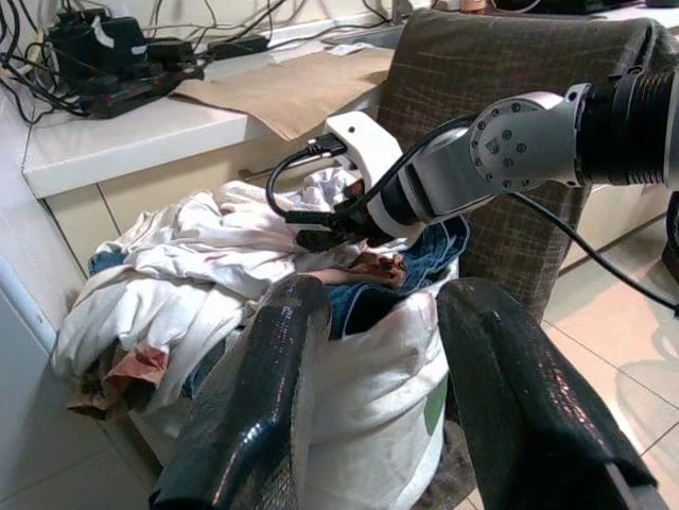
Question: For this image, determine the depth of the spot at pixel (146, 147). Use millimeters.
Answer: It's about 567 mm away.

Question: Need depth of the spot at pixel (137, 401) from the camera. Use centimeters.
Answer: It's roughly 34.0 cm from the lens.

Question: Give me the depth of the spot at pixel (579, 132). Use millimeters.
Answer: I'd say 232 mm.

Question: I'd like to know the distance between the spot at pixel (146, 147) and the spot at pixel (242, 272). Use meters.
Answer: Best guess: 0.315 m.

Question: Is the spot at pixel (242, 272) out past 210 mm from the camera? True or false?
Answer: true

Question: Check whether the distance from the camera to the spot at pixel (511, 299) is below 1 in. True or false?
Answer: false

